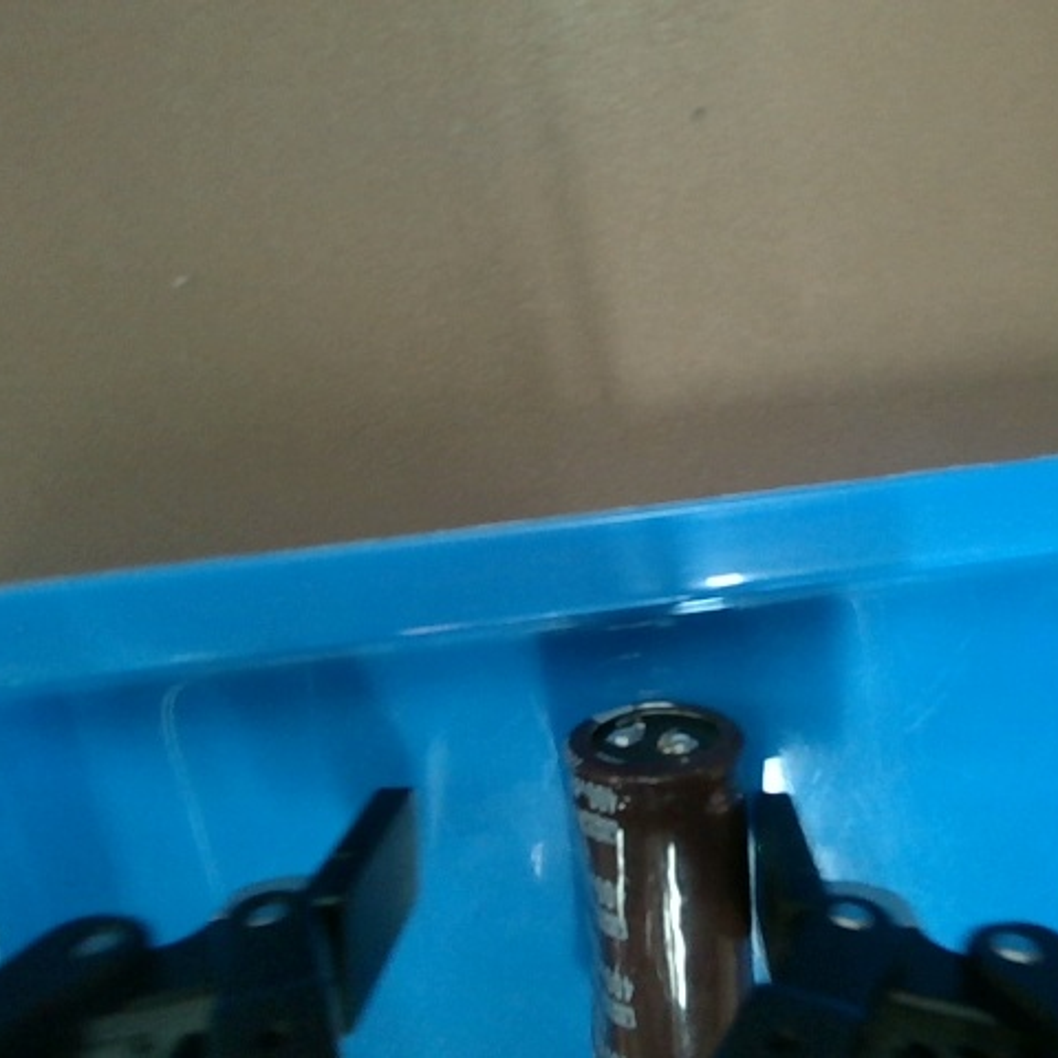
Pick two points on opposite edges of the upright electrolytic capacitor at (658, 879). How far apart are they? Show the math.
Real size ≈ 2.6 cm
Endpoints: (590, 883), (749, 876)
Size in pixels = √((749 - 590)² + (883 - 876)²) = 159 px
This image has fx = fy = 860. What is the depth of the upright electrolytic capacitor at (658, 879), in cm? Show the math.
Distance from the camera = focal length × real size / size in pixels = 860 × 2.6 / 159 = 14.1 cm
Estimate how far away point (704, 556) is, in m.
0.12
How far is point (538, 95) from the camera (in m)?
0.14
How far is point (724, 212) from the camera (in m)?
0.14
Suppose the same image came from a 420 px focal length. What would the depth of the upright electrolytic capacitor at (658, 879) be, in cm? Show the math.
Distance from the camera = focal length × real size / size in pixels = 420 × 2.6 / 159 = 6.9 cm
